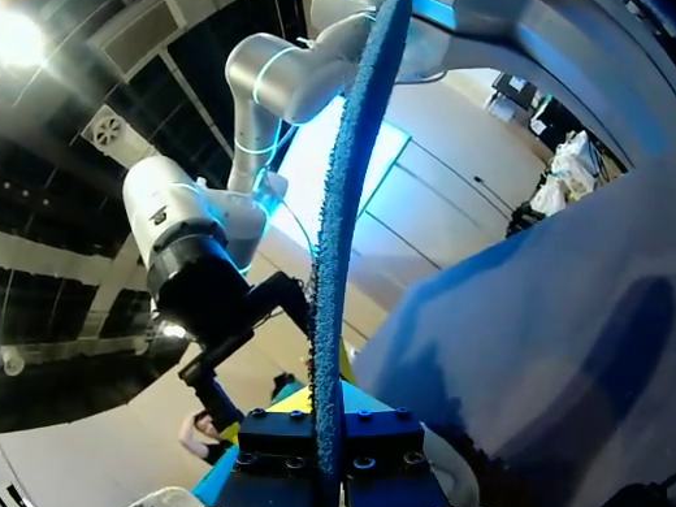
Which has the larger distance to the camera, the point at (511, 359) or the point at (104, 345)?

It's the point at (104, 345).

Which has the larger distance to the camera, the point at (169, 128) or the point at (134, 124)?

It's the point at (169, 128).

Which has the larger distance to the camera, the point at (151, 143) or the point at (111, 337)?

It's the point at (111, 337).

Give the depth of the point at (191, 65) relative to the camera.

The point at (191, 65) sits about 326 cm away.

